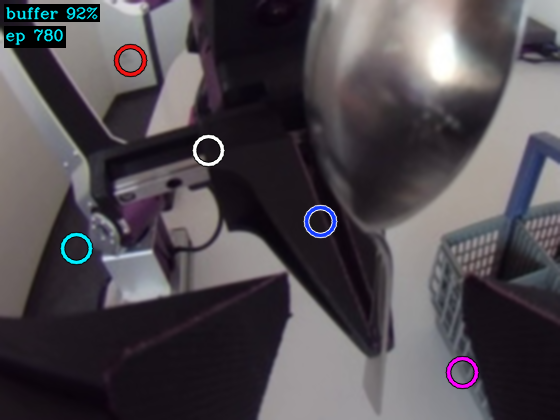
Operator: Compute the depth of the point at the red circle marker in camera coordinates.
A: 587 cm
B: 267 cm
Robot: B
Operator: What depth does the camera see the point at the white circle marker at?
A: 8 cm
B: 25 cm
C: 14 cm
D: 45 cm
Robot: C
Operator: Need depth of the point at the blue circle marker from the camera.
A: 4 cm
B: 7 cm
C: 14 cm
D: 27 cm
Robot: C
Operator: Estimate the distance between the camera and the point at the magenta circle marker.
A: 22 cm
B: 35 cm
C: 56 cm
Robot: B
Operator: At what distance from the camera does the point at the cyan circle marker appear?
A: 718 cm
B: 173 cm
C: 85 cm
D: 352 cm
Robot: B
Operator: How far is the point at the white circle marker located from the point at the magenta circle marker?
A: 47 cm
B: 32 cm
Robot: B
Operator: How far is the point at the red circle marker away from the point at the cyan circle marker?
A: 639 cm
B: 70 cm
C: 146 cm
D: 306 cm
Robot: C
